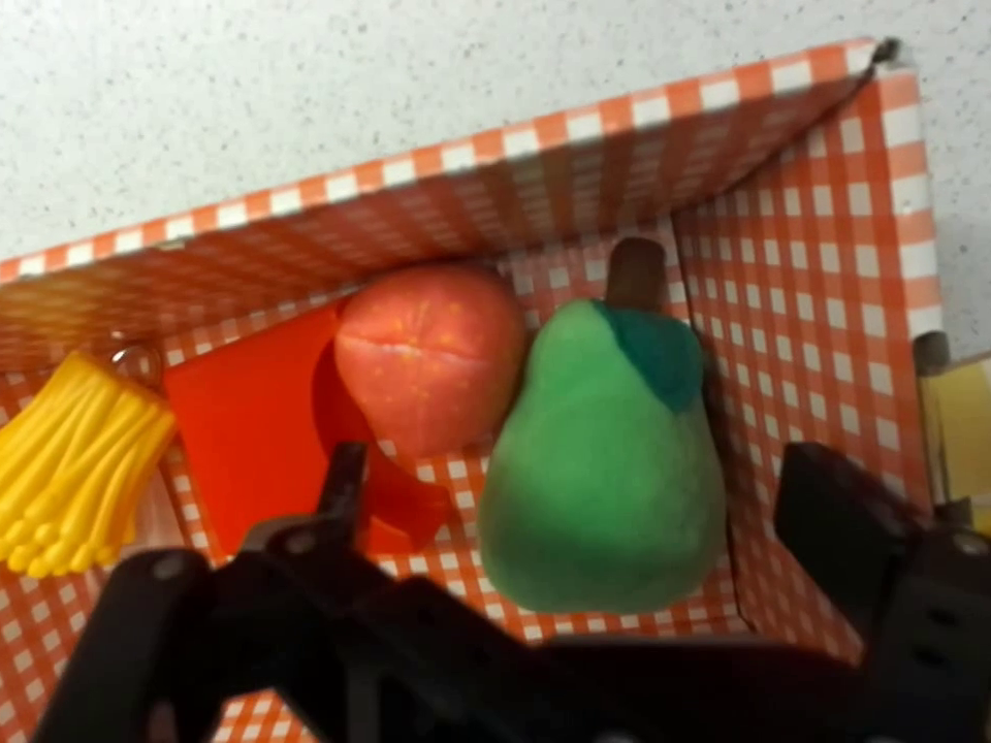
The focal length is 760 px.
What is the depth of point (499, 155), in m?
0.122
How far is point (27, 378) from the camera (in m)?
0.266
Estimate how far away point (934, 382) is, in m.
0.118
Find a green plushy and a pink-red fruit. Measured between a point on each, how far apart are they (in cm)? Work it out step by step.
Green plushy: at (605, 486), depth ≈ 17.6 cm
Pink-red fruit: at (429, 356), depth ≈ 18.7 cm
Offset in the image plane ≈ 5.1 cm
Depth offset = 18.7 - 17.6 = 1.1 cm
Total distance = sqrt(offset in the image plane^2 + depth offset^2) = sqrt(5.1^2 + 1.1^2) = 5.2 cm
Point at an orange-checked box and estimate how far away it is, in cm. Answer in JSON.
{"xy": [438, 159], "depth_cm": 12.5}
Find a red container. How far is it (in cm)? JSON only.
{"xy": [252, 434], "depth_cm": 21.9}
